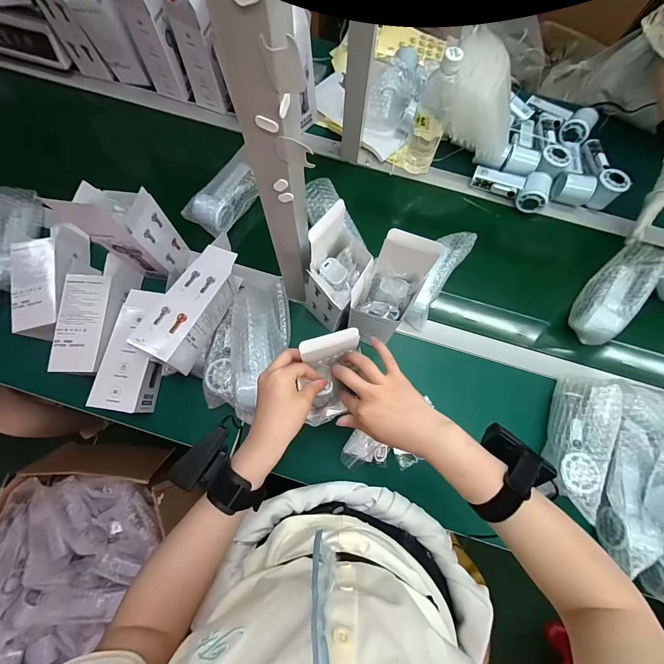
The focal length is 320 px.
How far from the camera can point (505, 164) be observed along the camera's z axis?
2.153ft

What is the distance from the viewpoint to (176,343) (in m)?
0.437

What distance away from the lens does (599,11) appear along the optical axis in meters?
1.231

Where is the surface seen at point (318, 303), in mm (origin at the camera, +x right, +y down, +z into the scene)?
(-23, -48, 536)

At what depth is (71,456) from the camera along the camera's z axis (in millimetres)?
868

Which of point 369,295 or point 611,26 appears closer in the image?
point 369,295

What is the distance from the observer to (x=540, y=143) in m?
0.688

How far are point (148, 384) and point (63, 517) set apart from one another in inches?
24.33

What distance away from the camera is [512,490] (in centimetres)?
29.9

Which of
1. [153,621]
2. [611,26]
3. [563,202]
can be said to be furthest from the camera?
[611,26]

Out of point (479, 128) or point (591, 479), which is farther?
point (479, 128)

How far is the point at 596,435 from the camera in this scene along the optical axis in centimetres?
48.6

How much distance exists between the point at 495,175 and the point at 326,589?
746mm

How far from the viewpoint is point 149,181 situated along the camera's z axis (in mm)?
1026

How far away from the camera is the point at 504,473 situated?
1.021ft

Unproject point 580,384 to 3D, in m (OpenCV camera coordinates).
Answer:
(0.415, 0.088, 0.530)

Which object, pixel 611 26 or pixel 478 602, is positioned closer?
pixel 478 602

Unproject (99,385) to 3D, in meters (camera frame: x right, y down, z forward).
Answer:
(-0.354, 0.081, 0.484)

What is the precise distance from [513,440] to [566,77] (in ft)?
5.309

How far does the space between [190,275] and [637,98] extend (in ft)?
3.183

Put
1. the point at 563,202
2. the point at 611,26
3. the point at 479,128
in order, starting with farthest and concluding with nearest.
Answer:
the point at 611,26 > the point at 563,202 > the point at 479,128

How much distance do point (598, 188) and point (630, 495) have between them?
0.565m

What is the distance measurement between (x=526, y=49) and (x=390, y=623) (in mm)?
1643
